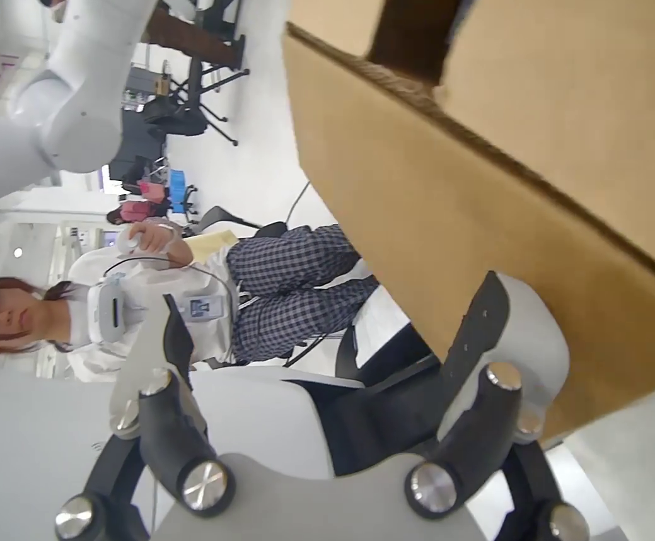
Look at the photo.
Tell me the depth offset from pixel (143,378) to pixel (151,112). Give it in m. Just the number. 2.43
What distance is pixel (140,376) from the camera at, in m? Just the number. 0.08
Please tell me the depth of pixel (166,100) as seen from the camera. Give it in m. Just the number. 2.48
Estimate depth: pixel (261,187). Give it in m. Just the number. 2.28
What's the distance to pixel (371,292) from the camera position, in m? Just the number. 0.83
